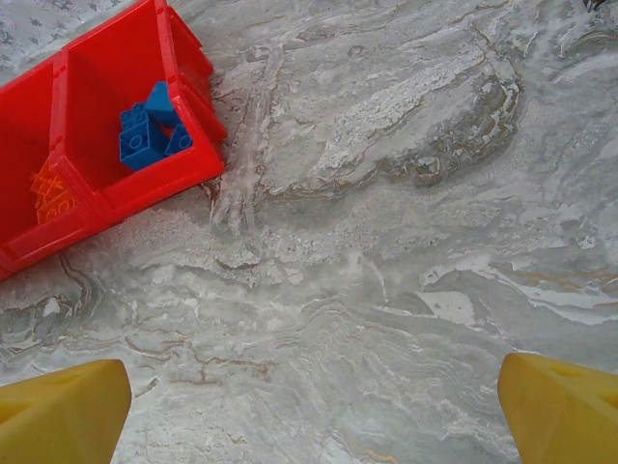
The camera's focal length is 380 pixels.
Depth of pixel x=548, y=417 from the viewer? Answer in cm.
Answer:
approx. 7.6 cm
Which is closer: pixel x=162, y=95, pixel x=450, y=166?
Answer:
pixel x=450, y=166
Report the depth value at pixel x=598, y=25. Answer in cm.
Answer:
approx. 26.4 cm
Depth reading at pixel x=248, y=208? Answer in cm.
Answer:
approx. 31.9 cm
From where the camera stands, is pixel x=154, y=334 or pixel x=395, y=388 closer?
Answer:
pixel x=395, y=388
What's the distance between pixel x=248, y=208 and pixel x=548, y=417? Answer in cm.
Answer:
approx. 27.0 cm
